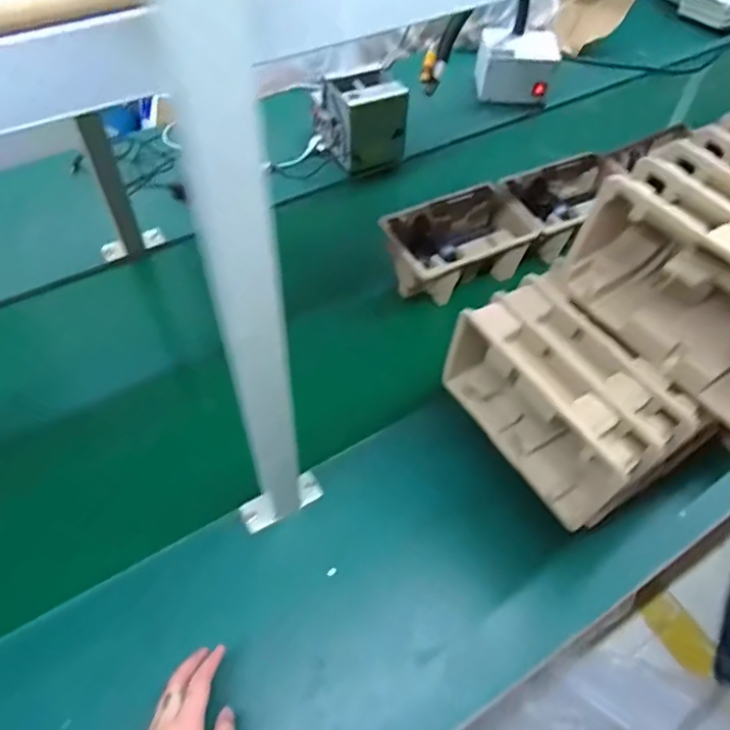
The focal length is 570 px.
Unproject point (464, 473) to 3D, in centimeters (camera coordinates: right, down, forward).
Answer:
(13.8, 15.1, 79.4)

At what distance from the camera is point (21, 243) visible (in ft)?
3.396

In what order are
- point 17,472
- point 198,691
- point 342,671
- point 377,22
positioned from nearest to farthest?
point 377,22 < point 198,691 < point 342,671 < point 17,472

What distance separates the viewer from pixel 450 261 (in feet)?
2.893

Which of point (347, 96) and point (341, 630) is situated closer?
point (341, 630)

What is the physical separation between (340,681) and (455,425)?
35.9cm

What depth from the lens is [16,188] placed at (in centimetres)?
104.5

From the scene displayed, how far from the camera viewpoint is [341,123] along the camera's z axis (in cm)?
109.0

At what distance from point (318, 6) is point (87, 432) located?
43.56 inches

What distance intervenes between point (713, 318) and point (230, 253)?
0.456 metres

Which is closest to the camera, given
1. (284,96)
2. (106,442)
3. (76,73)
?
(76,73)

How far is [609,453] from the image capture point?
1.691 ft

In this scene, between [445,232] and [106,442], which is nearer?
[445,232]

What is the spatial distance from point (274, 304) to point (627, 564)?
579mm

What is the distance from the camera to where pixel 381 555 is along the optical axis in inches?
28.79

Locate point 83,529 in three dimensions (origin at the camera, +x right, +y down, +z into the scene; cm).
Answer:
(-62.2, 36.3, 126.3)

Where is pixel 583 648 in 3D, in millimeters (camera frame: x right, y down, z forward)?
(491, 637, 1285)

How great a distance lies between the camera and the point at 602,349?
58.0 centimetres

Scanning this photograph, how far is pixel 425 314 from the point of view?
3.206 feet

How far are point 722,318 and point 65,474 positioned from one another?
3.909 feet

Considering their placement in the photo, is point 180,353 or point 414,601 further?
point 180,353

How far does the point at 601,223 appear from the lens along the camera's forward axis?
549 mm

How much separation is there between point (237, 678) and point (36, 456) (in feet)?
2.401
